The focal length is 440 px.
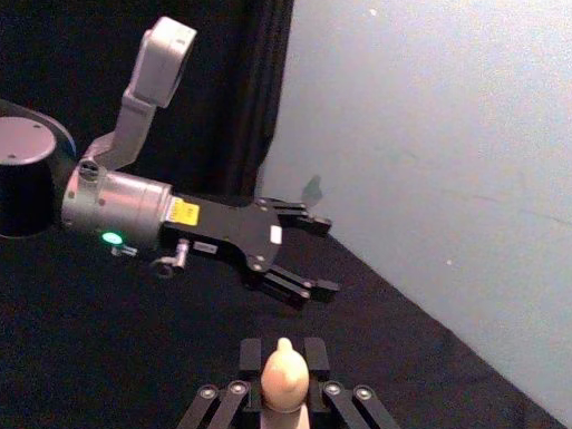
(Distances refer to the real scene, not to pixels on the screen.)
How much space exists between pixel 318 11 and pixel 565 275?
638mm

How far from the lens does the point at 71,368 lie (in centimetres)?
35.3

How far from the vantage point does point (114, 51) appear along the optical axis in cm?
83.8

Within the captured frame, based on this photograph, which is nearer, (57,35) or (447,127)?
(447,127)

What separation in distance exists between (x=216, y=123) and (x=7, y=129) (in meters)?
0.687

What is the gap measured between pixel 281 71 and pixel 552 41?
1.896ft

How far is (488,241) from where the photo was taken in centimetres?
52.1

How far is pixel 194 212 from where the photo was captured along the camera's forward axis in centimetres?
36.1

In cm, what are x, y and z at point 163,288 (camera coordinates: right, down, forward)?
(-14.2, 8.5, 49.9)

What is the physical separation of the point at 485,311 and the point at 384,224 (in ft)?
0.655

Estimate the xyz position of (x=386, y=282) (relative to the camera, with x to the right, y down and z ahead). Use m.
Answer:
(0.146, 0.099, 0.650)

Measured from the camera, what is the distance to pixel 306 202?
0.866 metres

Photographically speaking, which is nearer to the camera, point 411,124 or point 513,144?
point 513,144

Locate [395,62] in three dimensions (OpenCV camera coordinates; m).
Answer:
(0.162, -0.225, 0.659)

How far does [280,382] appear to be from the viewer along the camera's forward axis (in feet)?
0.458

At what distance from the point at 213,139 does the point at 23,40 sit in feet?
1.349

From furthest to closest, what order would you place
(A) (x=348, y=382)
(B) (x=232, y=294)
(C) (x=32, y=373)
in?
1. (B) (x=232, y=294)
2. (A) (x=348, y=382)
3. (C) (x=32, y=373)

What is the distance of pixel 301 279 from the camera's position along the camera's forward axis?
346 mm

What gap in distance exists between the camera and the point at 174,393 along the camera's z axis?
35.5 cm

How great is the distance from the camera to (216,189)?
1.026 metres

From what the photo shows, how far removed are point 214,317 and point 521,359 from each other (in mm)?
333

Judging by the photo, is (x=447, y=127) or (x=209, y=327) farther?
(x=447, y=127)

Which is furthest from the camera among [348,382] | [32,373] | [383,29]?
[383,29]
